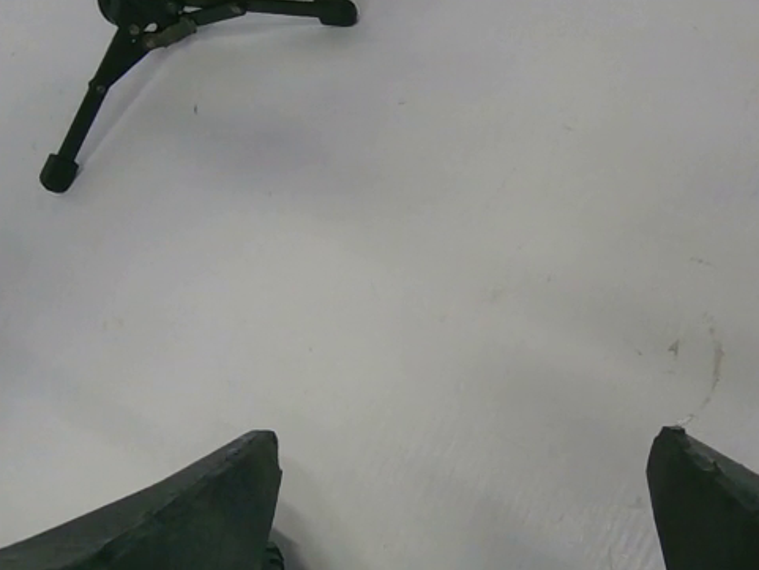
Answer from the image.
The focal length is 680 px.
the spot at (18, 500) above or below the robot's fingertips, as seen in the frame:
below
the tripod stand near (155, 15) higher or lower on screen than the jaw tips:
higher
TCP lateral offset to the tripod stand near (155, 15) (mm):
left: 177
